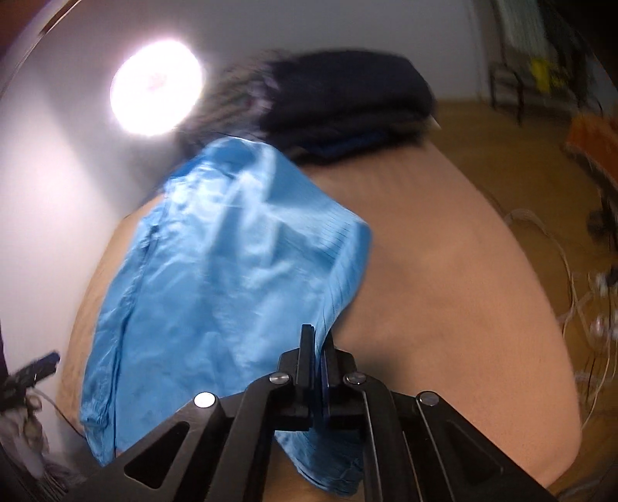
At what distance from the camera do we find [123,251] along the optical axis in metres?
0.516

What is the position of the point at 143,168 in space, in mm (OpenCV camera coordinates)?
(-761, -438, 810)

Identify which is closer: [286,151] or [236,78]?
[286,151]

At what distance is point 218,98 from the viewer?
92.5cm

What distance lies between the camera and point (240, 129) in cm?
91.1

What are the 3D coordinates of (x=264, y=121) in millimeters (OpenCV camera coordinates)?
(-75, -222, 313)

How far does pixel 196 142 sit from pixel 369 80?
45.45 inches

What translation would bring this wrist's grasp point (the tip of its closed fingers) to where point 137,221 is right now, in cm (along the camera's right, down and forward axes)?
(-55.9, -17.8, 47.2)

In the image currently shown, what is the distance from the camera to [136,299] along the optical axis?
13.14 inches

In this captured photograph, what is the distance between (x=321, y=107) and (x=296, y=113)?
0.040m

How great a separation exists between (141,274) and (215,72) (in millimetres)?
1068

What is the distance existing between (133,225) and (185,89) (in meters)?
0.452

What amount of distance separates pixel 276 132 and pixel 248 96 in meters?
0.935

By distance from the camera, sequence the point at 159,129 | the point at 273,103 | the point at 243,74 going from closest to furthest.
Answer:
the point at 273,103 < the point at 159,129 < the point at 243,74

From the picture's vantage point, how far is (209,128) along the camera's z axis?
1051 mm

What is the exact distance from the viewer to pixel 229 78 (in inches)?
33.43

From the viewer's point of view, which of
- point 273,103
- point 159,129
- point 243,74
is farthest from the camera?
point 243,74

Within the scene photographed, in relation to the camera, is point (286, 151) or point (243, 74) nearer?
point (286, 151)

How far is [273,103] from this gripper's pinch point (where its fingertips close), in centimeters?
34.4

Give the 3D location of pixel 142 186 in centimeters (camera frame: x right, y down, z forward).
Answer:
(-73.6, -34.3, 80.1)

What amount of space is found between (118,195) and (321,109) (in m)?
0.837

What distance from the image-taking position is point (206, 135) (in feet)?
3.529

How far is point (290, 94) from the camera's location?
0.307 metres

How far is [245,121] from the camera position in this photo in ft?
3.188

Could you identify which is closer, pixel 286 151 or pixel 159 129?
pixel 286 151
